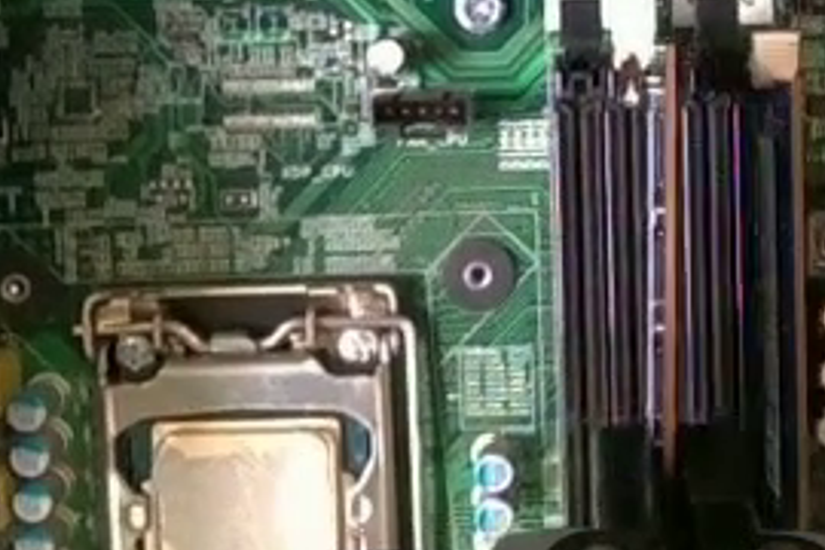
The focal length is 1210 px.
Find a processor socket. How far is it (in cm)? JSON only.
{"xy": [245, 493], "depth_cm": 19.4}
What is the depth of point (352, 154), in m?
0.196
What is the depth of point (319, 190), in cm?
19.6
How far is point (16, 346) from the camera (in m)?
0.195
